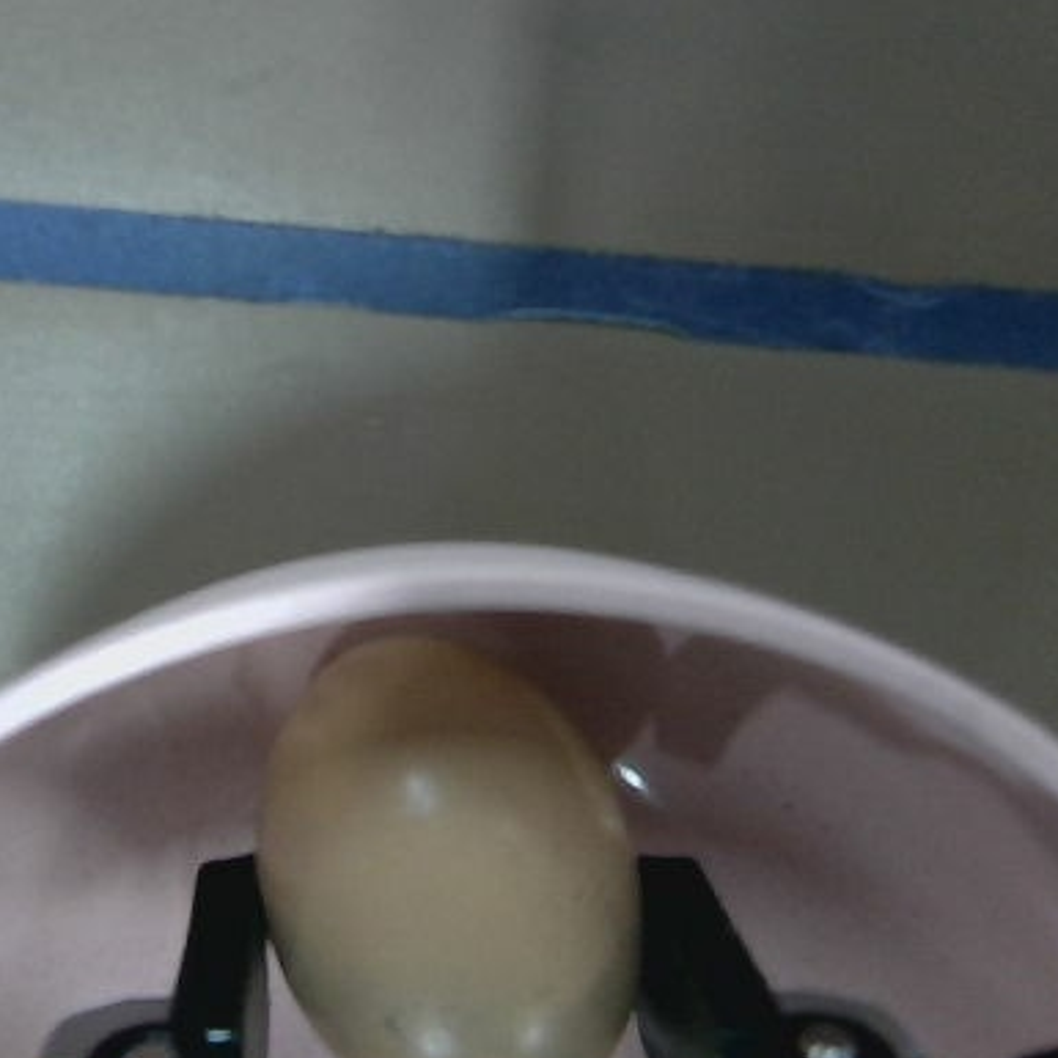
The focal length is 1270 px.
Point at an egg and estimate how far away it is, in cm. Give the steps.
Position in the image: (441, 856)
Edges: (262, 883), (636, 883)
Apparent size = 636 - 262 = 374 px
Actual size ~ 4.1 cm
Depth = focal length * actual size / apparent size = 1270 * 4.1 / 374 = 13.9 cm
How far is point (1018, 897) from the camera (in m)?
0.158
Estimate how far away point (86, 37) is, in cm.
15.4
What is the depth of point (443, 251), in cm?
15.9
